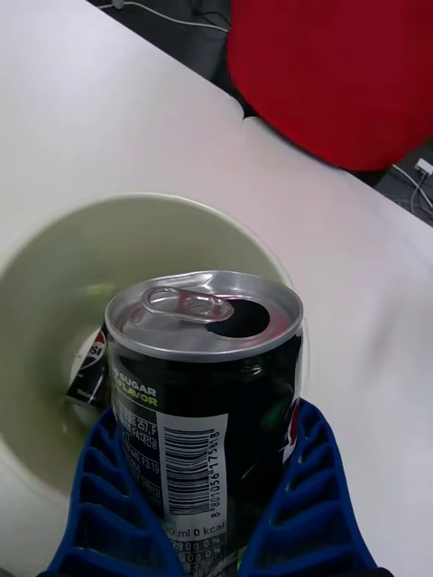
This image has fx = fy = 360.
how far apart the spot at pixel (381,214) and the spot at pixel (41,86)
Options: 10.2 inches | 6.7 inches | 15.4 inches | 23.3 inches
23.3 inches

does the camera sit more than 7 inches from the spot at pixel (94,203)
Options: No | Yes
Yes

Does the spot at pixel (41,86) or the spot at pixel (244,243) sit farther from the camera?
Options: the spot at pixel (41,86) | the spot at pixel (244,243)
the spot at pixel (41,86)

